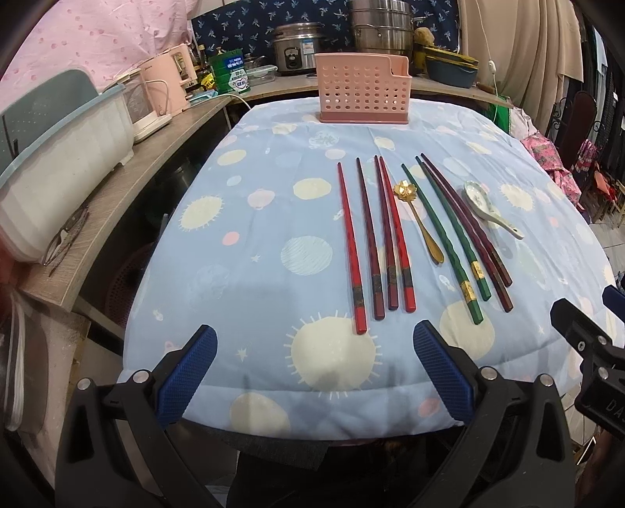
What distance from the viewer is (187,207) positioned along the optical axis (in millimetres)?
299

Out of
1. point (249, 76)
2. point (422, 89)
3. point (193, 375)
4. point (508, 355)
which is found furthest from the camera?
point (249, 76)

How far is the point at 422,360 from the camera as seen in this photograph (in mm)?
97

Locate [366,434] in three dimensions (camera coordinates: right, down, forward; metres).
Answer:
(0.041, 0.138, 0.141)

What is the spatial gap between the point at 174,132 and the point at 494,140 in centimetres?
71.9

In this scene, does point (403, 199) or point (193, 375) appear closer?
point (193, 375)

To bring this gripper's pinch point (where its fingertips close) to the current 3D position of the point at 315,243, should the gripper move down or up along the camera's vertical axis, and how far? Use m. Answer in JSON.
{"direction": "up", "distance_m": 0.044}

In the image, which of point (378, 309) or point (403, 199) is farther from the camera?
point (403, 199)

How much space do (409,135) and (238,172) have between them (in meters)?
0.292

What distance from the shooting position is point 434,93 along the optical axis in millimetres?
633

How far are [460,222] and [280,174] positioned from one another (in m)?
0.237

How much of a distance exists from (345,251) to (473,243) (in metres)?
0.138

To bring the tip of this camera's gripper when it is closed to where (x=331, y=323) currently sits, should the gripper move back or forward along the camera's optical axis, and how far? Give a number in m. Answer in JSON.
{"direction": "forward", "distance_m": 0.048}

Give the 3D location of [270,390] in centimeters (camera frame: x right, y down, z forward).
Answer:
(-3.2, 10.3, 15.8)

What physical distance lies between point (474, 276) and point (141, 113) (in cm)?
90.9

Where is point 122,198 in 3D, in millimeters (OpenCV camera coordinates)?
(-283, -82, 268)

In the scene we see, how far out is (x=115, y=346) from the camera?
0.290 m

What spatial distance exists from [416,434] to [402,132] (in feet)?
1.409

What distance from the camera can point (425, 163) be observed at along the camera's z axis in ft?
1.011

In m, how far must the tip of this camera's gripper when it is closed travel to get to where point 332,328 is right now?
0.053

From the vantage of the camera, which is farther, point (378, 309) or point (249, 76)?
point (249, 76)

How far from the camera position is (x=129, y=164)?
1.215 ft

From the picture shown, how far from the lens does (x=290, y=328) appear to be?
0.180m

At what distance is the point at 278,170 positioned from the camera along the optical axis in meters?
0.322

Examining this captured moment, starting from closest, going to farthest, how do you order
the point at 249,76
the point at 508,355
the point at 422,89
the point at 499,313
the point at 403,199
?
the point at 508,355 < the point at 499,313 < the point at 403,199 < the point at 422,89 < the point at 249,76

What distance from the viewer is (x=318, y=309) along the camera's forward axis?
188 mm

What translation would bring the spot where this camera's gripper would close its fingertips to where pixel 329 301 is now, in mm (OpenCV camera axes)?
(13, 4, 61)
